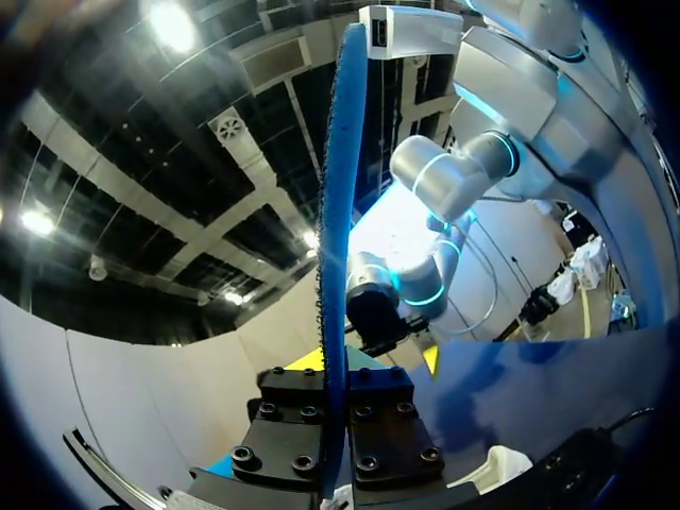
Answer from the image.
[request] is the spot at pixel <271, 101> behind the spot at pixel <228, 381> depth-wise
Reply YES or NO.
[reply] YES
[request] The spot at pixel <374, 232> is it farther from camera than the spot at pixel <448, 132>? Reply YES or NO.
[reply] NO
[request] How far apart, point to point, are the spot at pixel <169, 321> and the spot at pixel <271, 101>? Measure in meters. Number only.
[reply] 5.66
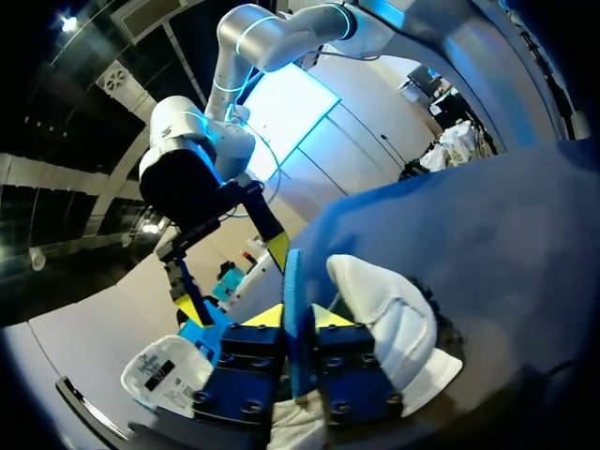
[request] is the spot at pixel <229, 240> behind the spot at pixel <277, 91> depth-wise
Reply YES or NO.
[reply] YES
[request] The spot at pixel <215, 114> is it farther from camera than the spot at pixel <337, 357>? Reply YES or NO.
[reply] YES
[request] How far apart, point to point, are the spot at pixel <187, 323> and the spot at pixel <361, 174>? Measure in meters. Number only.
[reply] 2.21
